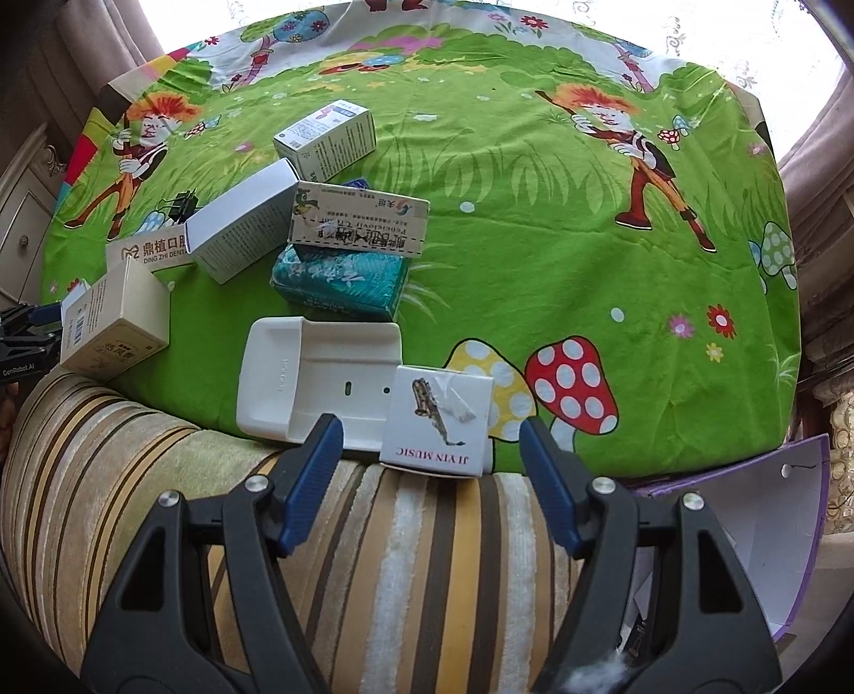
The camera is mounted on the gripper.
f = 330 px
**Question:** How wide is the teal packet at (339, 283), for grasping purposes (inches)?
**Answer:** Approximately 1.3 inches.

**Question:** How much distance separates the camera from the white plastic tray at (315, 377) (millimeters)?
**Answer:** It's 168 millimeters away.

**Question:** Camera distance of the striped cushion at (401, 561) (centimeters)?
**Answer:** It's about 9.1 centimeters away.

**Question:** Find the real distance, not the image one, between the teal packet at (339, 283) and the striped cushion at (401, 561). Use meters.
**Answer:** Best guess: 0.129 meters.

